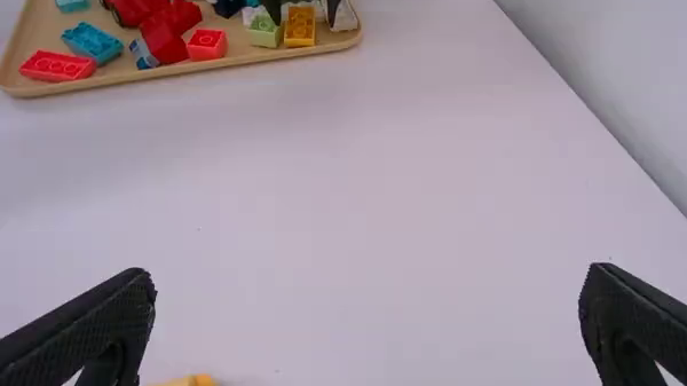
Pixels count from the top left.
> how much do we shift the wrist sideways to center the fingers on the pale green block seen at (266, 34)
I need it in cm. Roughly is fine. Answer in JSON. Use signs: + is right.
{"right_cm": -11}
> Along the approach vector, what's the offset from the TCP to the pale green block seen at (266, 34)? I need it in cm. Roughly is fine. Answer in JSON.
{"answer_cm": 41}
